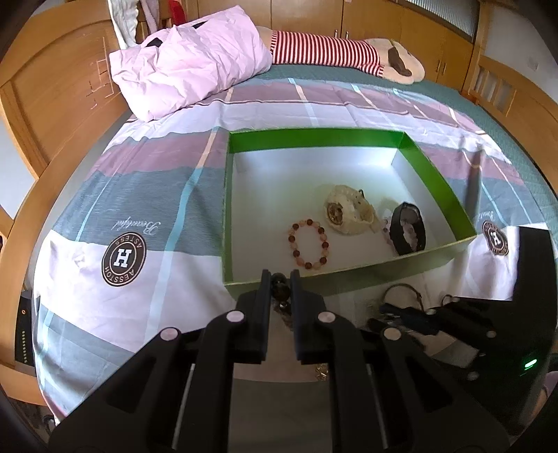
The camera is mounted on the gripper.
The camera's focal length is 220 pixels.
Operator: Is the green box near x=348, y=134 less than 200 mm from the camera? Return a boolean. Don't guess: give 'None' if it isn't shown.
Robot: False
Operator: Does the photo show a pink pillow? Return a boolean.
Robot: True
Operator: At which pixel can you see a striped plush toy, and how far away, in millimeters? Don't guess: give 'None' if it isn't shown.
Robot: x=324, y=49, 706 mm
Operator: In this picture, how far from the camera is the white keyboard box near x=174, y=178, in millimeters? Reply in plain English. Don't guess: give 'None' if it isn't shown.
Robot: None
